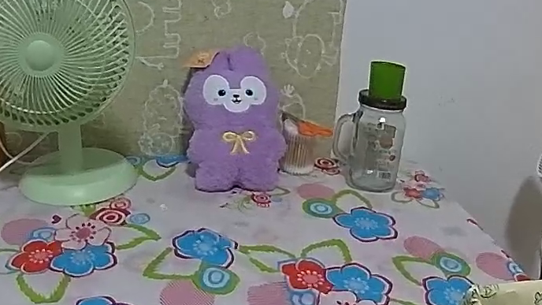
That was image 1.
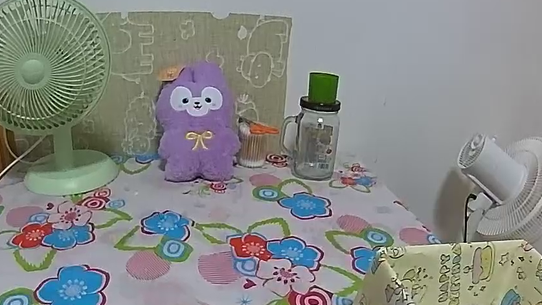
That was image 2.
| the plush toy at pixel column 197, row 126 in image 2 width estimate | 137 mm. |
